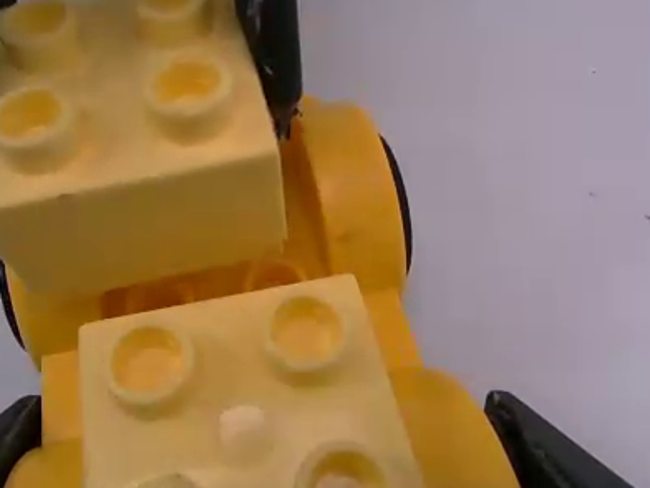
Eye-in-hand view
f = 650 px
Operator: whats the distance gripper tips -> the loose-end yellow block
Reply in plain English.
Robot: About 2.0 inches from the loose-end yellow block.
